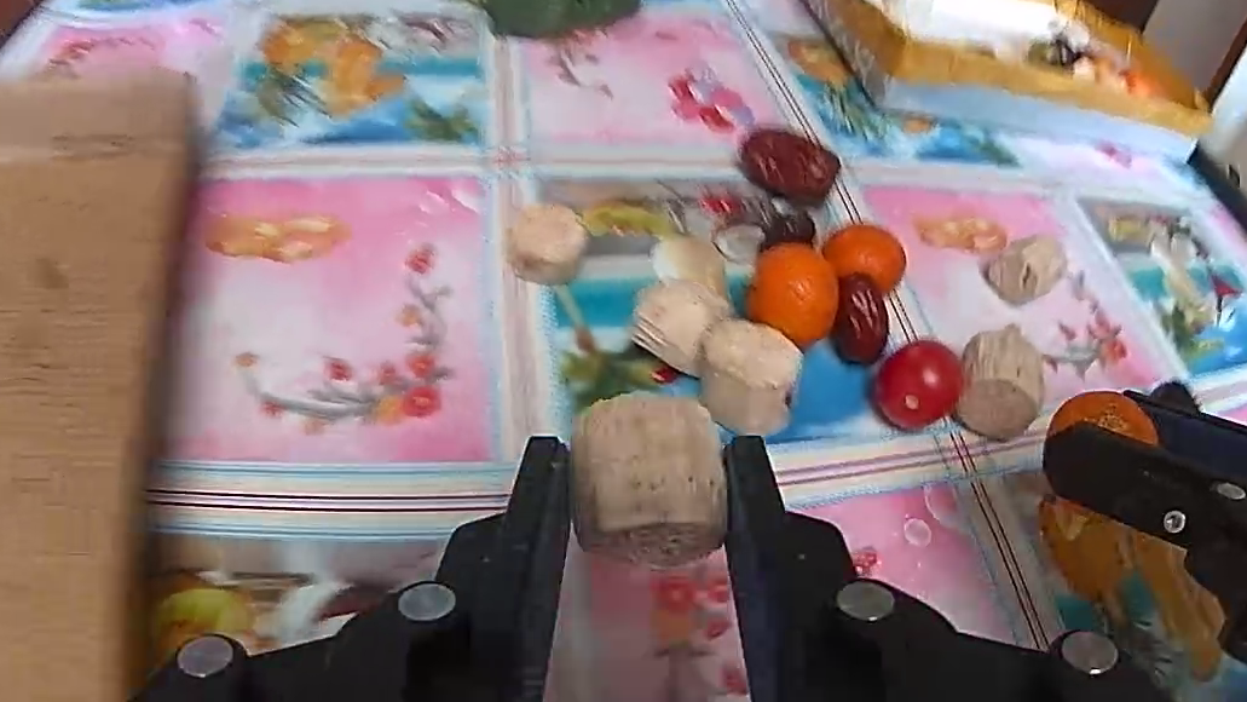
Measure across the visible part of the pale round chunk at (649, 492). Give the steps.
True size: about 2.8 cm
Endpoints: (642, 392), (655, 567)
Apparent size = sqrt((655 - 642)^2 + (567 - 392)^2) = 175 px
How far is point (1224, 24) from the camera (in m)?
1.204
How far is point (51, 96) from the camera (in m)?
0.225
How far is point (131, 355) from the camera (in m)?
0.198
